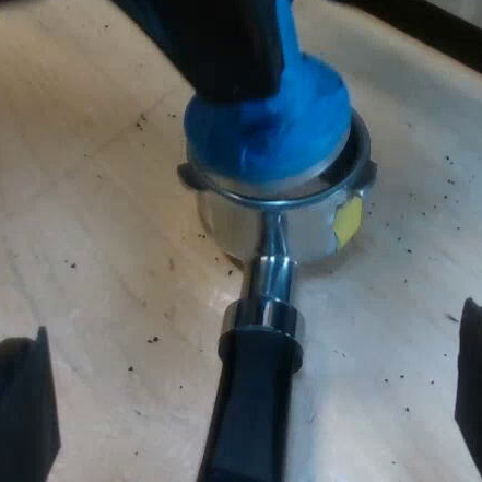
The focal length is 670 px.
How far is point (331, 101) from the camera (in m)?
0.19
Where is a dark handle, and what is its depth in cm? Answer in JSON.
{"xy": [246, 445], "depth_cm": 17.6}
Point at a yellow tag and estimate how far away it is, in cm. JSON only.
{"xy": [348, 218], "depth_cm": 21.3}
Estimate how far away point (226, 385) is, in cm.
18.8
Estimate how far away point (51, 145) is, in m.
0.27
